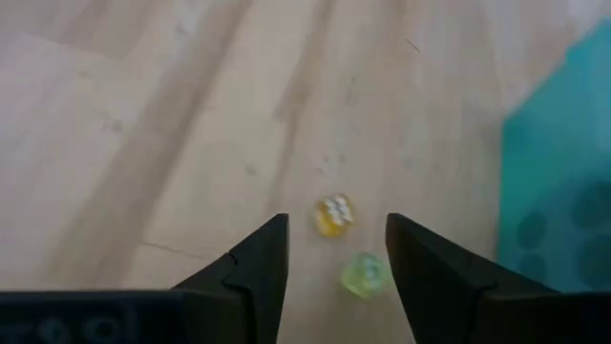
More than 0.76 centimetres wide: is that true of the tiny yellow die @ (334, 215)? yes
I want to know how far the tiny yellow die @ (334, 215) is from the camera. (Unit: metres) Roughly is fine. Somewhere near 0.14 metres.
